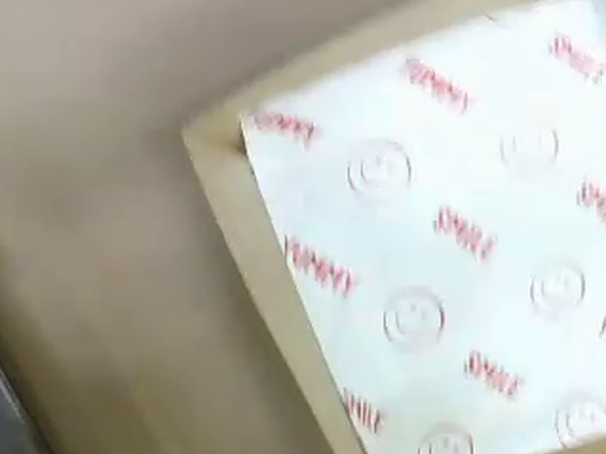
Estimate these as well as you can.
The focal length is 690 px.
> camera to the empty box at x=498, y=283 distance pls
Report lengths in mm.
That's 196 millimetres.
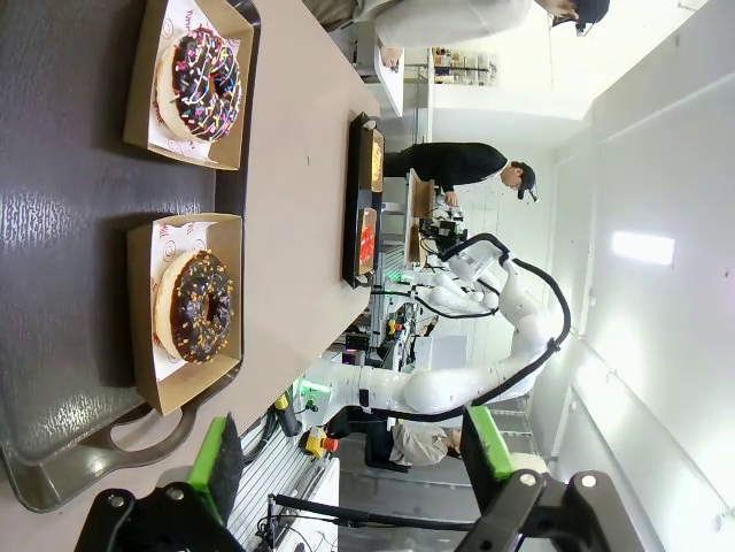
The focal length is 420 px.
> camera to the dark chocolate donut at x=195, y=307 distance pls
Report lengths in mm.
That's 306 millimetres.
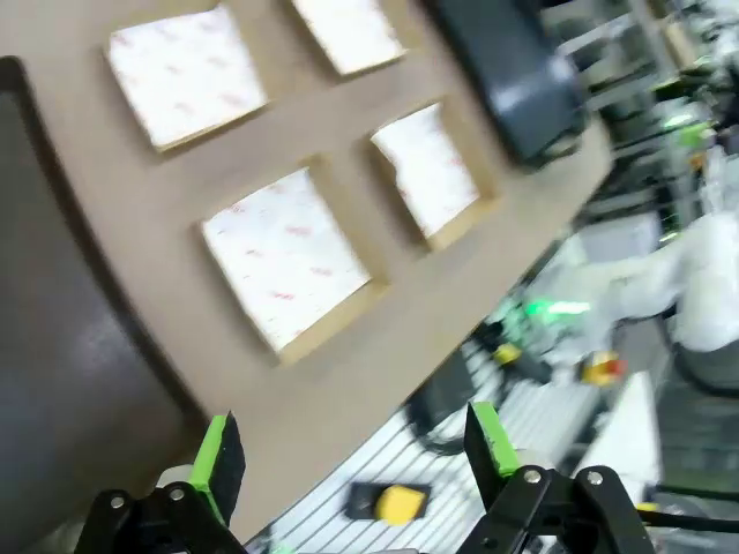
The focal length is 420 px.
> camera to the box at x=282, y=260 distance pls
Report lengths in mm.
That's 373 millimetres.
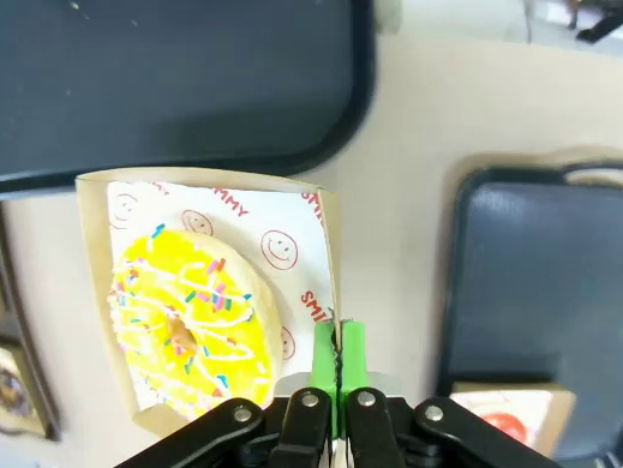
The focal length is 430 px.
> camera to the cardboard box at x=95, y=191 distance pls
Report lengths in mm.
That's 193 millimetres.
